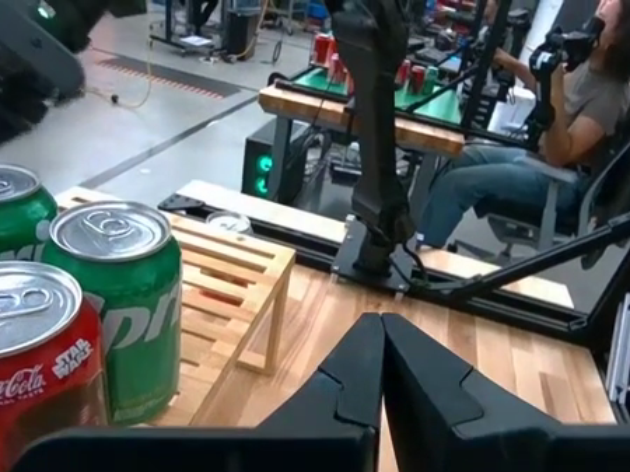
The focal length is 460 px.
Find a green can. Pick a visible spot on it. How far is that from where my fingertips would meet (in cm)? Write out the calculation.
Where the fingertips would meet: pixel (383, 335), depth ≈ 11.0 cm
Green can: pixel (112, 245), depth ≈ 21.0 cm
Forward = object depth - fingertip depth = 21.0 - 11.0 = 10.0 cm
Right of the fingertips ≈ -11.7 cm
Down from the fingertips ≈ -2.4 cm
Distance = √(forward² + right² + down²) = √(10.0² + (-11.7)² + (-2.4)²) = 15.6 cm
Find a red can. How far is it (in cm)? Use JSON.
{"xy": [417, 72], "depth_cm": 191.4}
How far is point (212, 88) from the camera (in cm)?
445.4
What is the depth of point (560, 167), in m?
1.853
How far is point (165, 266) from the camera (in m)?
0.221
